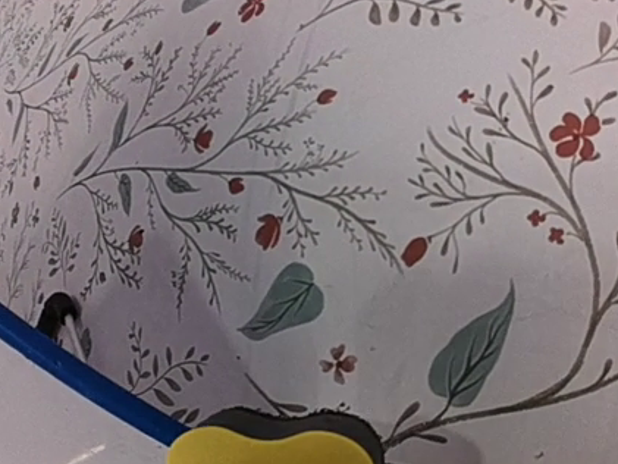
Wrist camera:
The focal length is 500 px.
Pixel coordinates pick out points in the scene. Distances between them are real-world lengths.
Query: Point <604, 165> is how far from point <518, 93>? A rough figure will do. Answer in a sentence.
Result: Taking depth into account, point <518, 93> and point <604, 165> are 30 millimeters apart.
Query: Give the range difference of point <263, 112> relative to point <540, 335>. A rough figure will do. Answer in a sentence.
Result: Compared with point <540, 335>, point <263, 112> is farther from the lens by 70 millimeters.
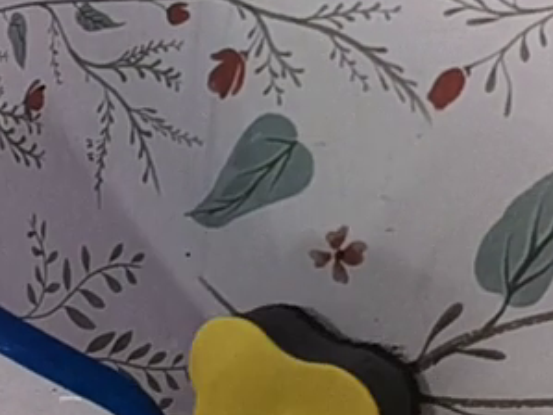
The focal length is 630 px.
Query: Point <47, 180> is how far from point <0, 160>? A rough figure will do. Answer in a sentence.
Result: Taking depth into account, point <0, 160> and point <47, 180> are 29 millimeters apart.
Query: Give the range difference of point <274, 50> relative to point <542, 378>. A rough figure will do. Answer in a sentence.
Result: Compared with point <542, 378>, point <274, 50> is farther from the lens by 35 millimeters.
